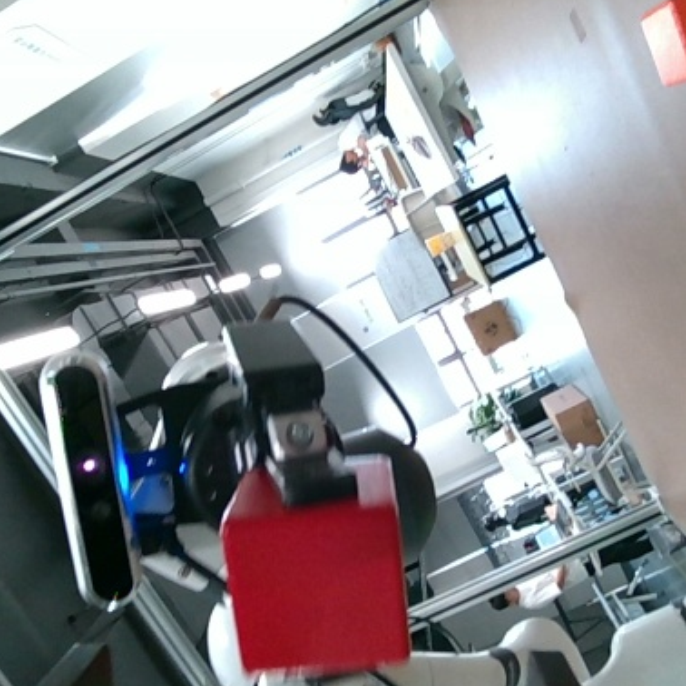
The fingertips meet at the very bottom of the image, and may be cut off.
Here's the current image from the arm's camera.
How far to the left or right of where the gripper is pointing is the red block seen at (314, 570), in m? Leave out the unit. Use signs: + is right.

-0.009

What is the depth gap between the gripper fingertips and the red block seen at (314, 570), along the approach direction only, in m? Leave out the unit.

0.080

